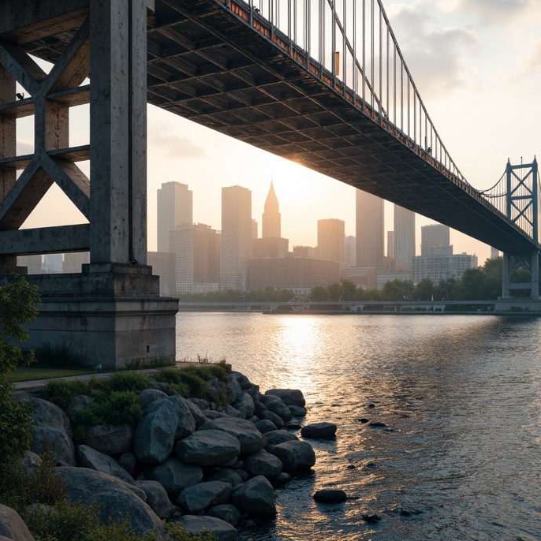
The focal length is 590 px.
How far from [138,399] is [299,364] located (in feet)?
101

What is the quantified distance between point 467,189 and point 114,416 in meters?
68.4

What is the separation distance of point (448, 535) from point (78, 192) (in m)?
14.5

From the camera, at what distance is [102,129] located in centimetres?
1840

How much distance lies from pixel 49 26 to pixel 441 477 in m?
19.5

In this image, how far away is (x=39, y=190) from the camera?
21.4 metres

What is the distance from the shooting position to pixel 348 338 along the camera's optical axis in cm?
7181

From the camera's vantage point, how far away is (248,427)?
16.8m

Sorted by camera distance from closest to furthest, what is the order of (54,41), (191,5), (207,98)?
(191,5) → (54,41) → (207,98)

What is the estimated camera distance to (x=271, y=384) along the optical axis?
34.2 metres

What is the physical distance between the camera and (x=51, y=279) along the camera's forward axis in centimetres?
1935

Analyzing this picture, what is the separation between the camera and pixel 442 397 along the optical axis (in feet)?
95.9

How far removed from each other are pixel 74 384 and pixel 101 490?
4733 millimetres

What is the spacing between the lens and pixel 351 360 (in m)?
47.4

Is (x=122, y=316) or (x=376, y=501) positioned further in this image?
(x=122, y=316)

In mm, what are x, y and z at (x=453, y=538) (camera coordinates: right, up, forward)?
(3849, -5621, 12673)

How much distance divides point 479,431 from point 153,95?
94.3 ft

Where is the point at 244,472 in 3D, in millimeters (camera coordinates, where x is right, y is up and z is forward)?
(-660, -5118, 15379)

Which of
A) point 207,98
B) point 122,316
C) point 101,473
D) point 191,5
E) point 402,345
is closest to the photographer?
point 101,473

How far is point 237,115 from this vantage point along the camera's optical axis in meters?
43.8

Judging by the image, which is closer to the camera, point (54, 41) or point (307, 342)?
point (54, 41)

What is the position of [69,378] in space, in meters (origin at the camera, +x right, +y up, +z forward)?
(-5.07, -2.73, 15.38)
